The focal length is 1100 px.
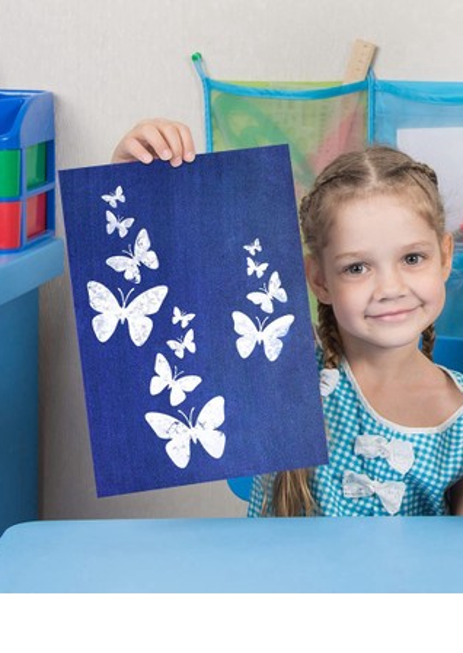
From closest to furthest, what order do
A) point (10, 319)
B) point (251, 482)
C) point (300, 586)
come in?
point (300, 586), point (251, 482), point (10, 319)

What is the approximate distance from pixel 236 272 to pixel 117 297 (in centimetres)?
10

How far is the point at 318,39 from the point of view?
1.82 metres

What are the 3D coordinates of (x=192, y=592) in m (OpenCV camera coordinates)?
(-0.02, 0.17, 0.72)

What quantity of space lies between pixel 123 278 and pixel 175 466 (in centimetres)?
16

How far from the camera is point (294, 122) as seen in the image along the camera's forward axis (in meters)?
1.84

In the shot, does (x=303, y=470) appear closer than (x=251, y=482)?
Yes

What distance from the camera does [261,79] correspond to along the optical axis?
1840mm

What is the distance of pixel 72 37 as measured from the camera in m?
1.85

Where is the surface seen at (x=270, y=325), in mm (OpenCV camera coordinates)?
(31, -1, 902)

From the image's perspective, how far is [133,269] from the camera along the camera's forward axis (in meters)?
0.89

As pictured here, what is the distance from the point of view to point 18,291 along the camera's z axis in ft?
5.50

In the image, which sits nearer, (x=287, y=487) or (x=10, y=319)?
(x=287, y=487)

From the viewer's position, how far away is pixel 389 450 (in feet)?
3.69

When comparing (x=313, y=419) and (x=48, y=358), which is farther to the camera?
(x=48, y=358)

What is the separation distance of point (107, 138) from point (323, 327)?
821mm

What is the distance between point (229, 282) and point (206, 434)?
124 millimetres

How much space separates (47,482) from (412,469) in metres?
1.05

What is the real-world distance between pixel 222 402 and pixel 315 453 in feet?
0.28

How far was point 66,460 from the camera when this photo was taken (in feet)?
6.59

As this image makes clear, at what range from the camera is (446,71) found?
182cm

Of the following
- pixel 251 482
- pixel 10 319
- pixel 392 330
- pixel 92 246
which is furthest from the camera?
pixel 10 319

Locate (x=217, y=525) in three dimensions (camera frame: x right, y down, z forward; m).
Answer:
(-0.01, 0.15, 0.84)
